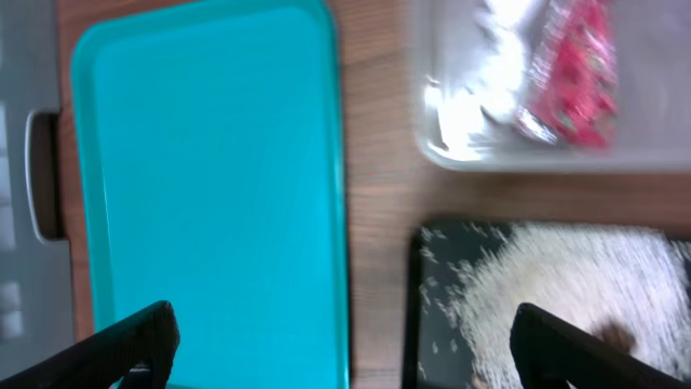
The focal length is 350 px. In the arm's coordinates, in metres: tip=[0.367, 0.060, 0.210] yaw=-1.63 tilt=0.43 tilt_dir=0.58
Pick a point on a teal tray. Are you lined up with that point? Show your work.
Teal tray: at (205, 76)
Going straight down, the gripper lands at: (410, 212)
Offset right in the image ≈ -0.204 m
Offset up in the image ≈ 0.128 m
Image right, in the arm's axes = (cos(yaw), sin(yaw)) = (cos(-1.63), sin(-1.63)) = (-0.059, -0.998)
Image up, in the arm's axes = (-sin(yaw), cos(yaw)) = (0.998, -0.059)
Move = offset right × image right + offset up × image up = -0.204 × (-0.059, -0.998) + 0.128 × (0.998, -0.059) = (0.140, 0.196) m
Goal = tip + move = (0.367, 0.060) + (0.140, 0.196) = (0.507, 0.256) m
Distance to move = √(0.140² + 0.196²) = 0.241 m
Lined up (within 0.02 m)? 0.241 ≥ 0.02, so no
